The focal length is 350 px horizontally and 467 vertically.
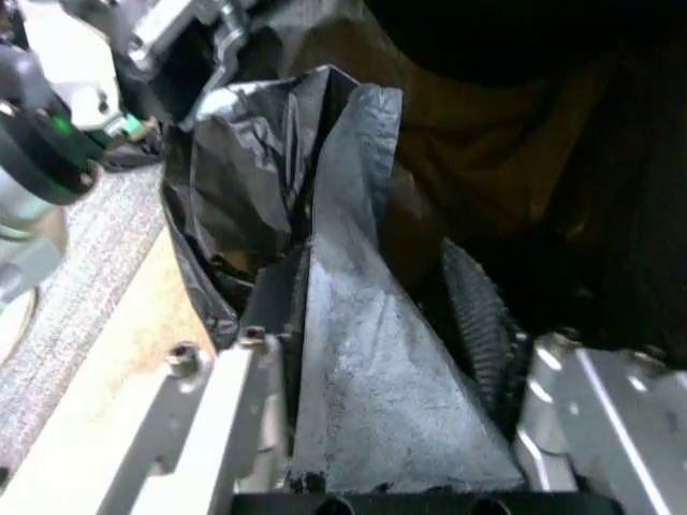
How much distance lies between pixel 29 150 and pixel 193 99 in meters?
0.083

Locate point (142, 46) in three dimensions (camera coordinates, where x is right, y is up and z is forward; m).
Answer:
(-0.092, 0.075, 0.162)

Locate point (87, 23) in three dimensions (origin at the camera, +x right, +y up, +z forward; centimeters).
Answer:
(-12.1, 8.5, 16.5)

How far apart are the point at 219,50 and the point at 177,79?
0.96 inches

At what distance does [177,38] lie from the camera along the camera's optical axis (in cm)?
17.2

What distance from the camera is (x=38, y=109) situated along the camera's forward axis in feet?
0.555

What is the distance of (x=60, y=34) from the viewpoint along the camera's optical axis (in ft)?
0.537

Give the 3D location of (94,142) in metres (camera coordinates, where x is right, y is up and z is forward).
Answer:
(-0.133, 0.048, 0.188)

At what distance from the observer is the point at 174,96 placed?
0.178 meters

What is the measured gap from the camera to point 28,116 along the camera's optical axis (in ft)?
0.557

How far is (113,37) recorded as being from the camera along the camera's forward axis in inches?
6.57

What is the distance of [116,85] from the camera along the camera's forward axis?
173 millimetres

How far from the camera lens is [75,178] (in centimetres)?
19.3

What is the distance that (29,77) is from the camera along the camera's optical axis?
16.5cm
